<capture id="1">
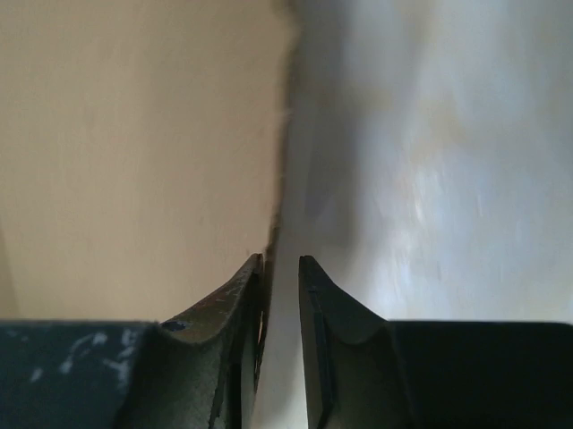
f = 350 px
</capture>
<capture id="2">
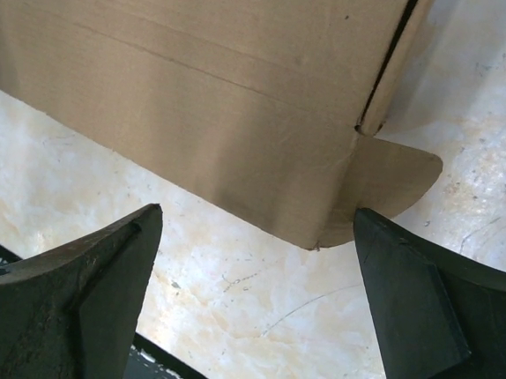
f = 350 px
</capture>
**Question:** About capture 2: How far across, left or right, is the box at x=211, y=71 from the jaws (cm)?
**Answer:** left 1.8

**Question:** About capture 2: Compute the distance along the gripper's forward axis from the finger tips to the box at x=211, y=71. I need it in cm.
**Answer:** 4.8

